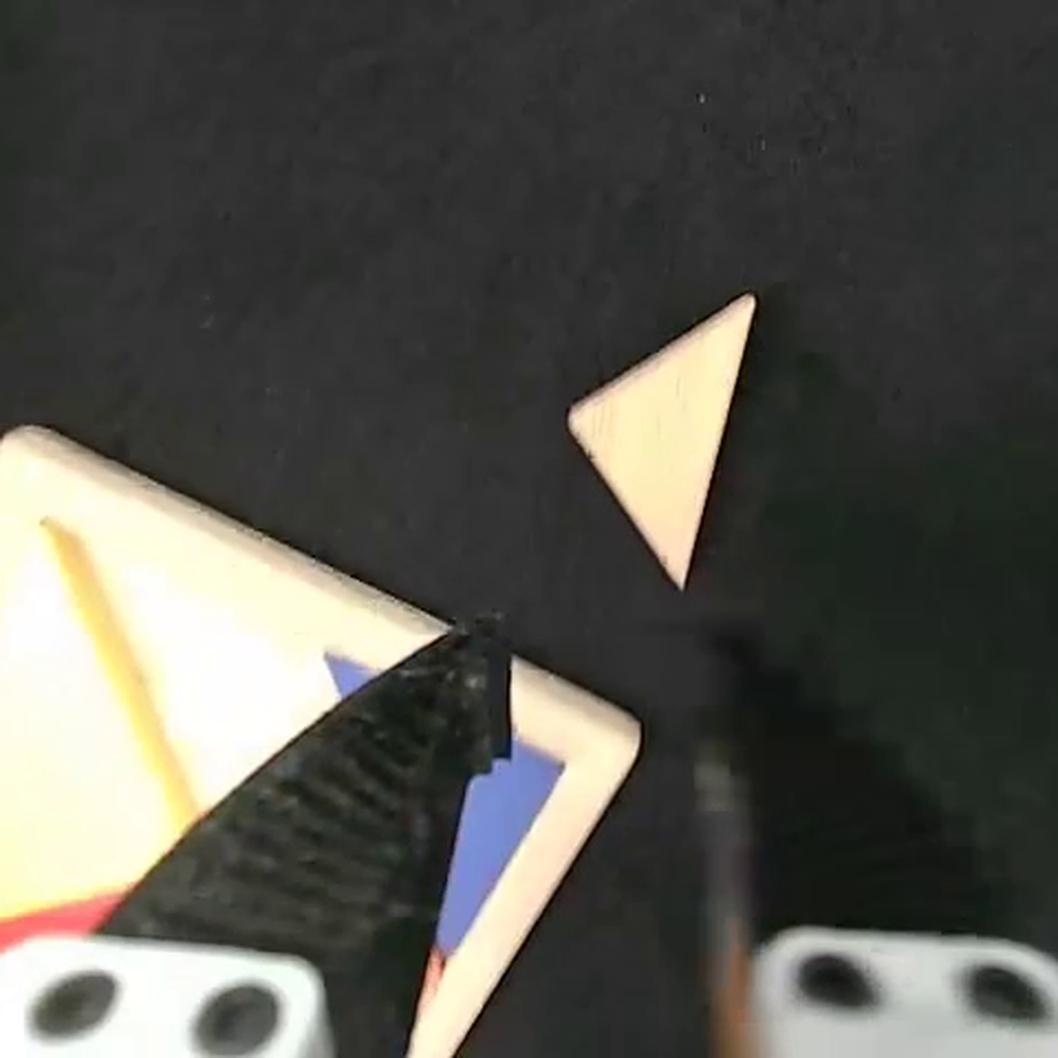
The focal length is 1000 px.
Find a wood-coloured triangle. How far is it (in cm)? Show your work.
Pixel: (666, 430)
Edges: (577, 405), (722, 442)
Apparent span = sqrt((722 - 577)^2 + (442 - 405)^2) = 150 px
Real span ≈ 2.4 cm
Depth = focal length * real span / apparent span = 1000 * 2.4 / 150 = 16.0 cm
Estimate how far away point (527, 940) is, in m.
0.202
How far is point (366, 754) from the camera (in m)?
0.102
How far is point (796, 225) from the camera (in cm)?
16.4
